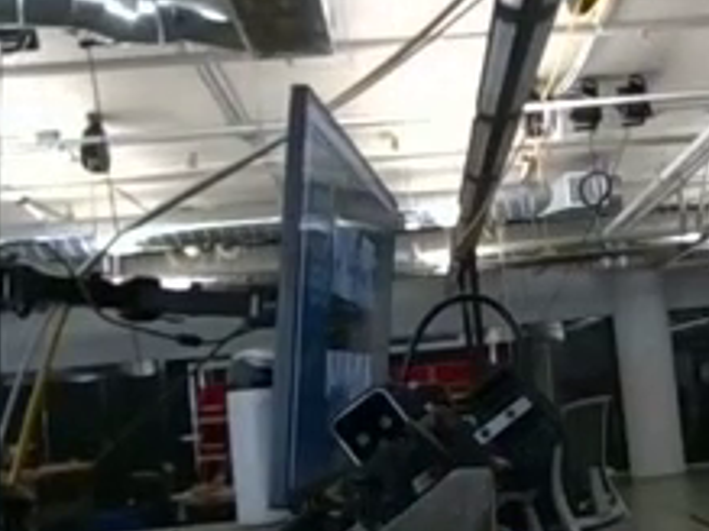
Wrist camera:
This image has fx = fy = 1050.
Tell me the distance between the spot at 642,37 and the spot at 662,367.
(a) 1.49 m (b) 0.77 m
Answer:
a
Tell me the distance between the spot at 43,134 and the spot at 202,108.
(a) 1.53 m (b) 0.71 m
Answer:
b
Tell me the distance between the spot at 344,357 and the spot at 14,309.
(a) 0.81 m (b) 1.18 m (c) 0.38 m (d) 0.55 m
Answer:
c
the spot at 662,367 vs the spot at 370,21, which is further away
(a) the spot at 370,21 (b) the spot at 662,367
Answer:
b
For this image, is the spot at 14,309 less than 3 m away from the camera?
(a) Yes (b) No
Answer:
a
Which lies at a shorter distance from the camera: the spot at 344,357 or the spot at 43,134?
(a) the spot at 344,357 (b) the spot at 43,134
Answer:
a
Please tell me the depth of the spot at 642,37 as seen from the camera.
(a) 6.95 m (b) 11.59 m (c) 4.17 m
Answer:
c
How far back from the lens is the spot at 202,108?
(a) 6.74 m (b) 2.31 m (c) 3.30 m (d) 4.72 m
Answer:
d
